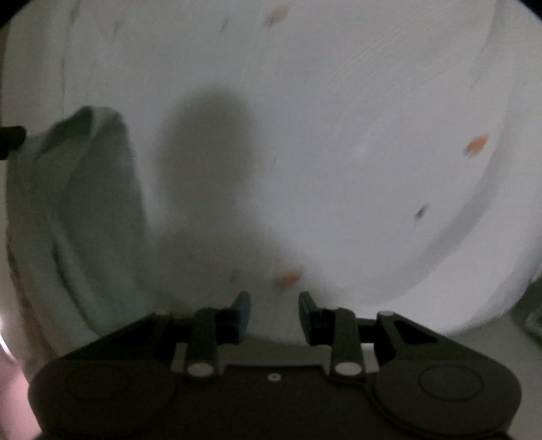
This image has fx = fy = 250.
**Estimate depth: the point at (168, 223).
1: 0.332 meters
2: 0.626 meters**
2

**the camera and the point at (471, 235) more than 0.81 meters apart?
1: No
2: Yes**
1

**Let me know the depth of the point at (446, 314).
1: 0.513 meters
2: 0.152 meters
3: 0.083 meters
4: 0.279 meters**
1

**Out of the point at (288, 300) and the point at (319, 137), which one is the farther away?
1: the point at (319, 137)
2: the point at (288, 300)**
2

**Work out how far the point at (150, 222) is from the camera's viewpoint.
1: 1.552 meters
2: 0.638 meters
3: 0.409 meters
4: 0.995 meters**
2

